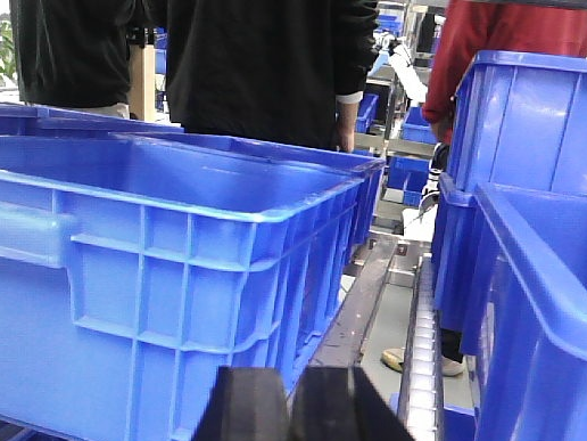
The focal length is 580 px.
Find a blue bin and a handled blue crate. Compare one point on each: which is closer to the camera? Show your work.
Blue bin: at (104, 270), depth ≈ 30.1 cm
Handled blue crate: at (542, 119), depth ≈ 62.7 cm
Depths: 30.1 < 62.7
Closer: blue bin
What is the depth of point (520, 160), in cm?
64.1
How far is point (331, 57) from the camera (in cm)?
129.5
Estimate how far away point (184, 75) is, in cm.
128.3
